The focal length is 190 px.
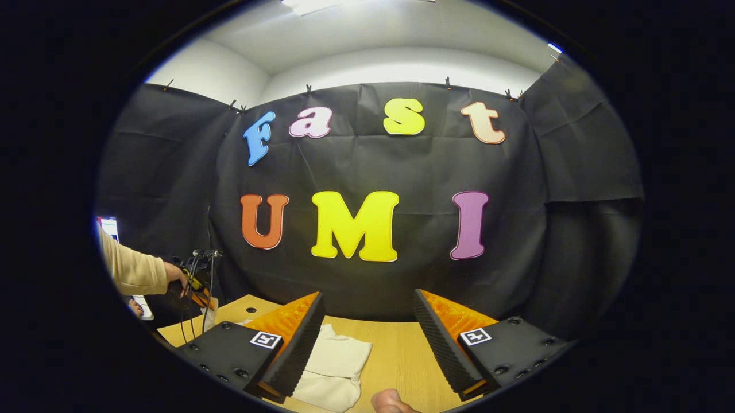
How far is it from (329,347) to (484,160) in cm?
104.0

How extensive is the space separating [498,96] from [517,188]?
0.615 meters

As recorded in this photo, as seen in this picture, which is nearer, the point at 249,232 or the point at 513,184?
the point at 513,184

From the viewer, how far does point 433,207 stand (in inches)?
26.82

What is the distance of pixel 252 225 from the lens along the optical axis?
2.593 feet

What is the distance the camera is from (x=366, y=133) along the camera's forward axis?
2.474ft

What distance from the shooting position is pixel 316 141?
0.780m

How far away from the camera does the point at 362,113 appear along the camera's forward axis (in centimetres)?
75.7

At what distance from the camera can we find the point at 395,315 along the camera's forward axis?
0.703 metres

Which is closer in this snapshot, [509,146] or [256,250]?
[509,146]

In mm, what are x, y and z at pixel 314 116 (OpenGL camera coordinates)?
(-276, 551, -793)

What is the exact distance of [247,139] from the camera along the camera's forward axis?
0.821 metres

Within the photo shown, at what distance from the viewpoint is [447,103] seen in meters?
0.701

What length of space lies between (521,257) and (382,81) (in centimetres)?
125.9

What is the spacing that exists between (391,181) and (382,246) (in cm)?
29.8

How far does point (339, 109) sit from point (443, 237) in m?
0.831

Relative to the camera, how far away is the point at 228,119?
2.531 ft

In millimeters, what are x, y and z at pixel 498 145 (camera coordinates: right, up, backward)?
(591, 337, -627)

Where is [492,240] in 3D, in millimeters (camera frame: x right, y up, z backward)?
(525, -138, -635)

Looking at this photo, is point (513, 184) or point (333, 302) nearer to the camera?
point (513, 184)

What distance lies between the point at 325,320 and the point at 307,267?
300 millimetres
